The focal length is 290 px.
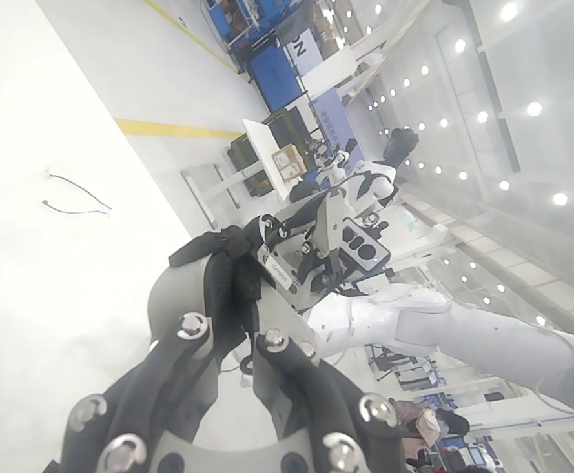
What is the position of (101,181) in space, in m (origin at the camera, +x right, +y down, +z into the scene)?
(-0.307, -0.090, 0.439)

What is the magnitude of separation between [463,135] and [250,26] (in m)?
4.393

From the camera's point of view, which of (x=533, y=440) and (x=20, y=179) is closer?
(x=20, y=179)

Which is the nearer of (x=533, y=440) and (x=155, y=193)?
(x=155, y=193)

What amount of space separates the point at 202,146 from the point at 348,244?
2.571 meters

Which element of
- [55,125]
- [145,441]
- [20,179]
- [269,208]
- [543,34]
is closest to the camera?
[145,441]

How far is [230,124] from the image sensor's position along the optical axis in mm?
3726

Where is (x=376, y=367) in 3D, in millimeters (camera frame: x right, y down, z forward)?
(1409, 2180, 4827)

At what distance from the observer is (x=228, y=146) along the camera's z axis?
3.137 metres

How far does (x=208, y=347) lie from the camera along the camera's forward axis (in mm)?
86

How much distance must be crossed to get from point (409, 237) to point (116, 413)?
272.63 inches

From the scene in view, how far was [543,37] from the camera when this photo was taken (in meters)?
4.769

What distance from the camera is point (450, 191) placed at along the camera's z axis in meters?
6.879

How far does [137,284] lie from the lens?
1.339ft

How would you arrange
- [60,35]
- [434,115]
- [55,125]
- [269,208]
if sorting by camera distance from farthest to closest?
[434,115]
[269,208]
[60,35]
[55,125]

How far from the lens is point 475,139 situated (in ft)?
20.188

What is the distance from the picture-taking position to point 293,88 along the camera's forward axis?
227.32 inches

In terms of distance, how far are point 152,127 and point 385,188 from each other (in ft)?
5.482

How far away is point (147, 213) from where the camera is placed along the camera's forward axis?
0.510 m

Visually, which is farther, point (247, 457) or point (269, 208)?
point (269, 208)

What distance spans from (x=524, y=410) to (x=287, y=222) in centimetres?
706.0

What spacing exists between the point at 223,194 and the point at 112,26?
1.450 meters

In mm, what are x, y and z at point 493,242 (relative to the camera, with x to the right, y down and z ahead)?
(3875, 188, 6349)
